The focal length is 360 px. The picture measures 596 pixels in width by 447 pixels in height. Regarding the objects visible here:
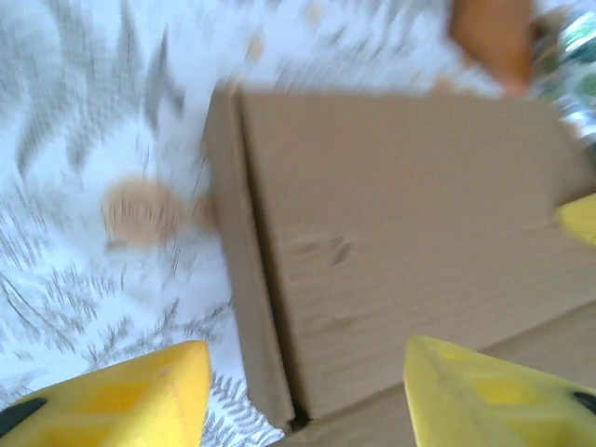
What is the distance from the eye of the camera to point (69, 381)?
7.1 centimetres

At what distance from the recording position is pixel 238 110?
175mm

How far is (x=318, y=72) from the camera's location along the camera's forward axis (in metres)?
0.267

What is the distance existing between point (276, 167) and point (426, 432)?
12.5cm

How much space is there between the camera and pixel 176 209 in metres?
0.205

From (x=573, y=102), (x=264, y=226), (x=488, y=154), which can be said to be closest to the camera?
(x=264, y=226)

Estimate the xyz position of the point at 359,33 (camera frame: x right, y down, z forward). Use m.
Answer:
(0.048, -0.155, 0.293)

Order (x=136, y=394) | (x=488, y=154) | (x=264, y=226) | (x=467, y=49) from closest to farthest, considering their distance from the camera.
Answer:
(x=136, y=394) < (x=264, y=226) < (x=488, y=154) < (x=467, y=49)

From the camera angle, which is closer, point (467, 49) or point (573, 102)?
point (467, 49)

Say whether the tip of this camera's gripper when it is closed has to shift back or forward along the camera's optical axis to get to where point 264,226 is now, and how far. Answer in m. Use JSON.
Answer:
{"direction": "forward", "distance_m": 0.071}

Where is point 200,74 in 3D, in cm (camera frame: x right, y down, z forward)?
(-6.1, -9.1, 22.0)

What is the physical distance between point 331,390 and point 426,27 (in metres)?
0.333

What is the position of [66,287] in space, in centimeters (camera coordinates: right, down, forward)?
(-11.4, 3.1, 17.5)

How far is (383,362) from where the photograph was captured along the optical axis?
16.6 centimetres

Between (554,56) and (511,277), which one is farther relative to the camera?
(554,56)

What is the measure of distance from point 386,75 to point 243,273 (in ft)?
0.711

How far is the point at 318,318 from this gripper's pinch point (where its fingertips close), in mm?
66

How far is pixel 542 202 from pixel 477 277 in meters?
0.094

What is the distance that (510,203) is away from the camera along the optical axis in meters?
0.237

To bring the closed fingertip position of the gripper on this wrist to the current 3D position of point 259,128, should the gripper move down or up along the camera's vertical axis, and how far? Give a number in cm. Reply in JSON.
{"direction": "up", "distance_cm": 8.0}

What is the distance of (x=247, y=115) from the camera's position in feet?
0.568

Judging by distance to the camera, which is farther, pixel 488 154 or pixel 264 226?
pixel 488 154

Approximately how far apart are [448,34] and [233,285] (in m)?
0.316

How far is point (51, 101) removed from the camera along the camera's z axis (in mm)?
179

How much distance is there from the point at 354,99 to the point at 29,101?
16.6cm

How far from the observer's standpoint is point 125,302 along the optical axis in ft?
0.615

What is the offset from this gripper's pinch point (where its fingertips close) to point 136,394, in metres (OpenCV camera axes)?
(-0.035, -0.001, -0.022)
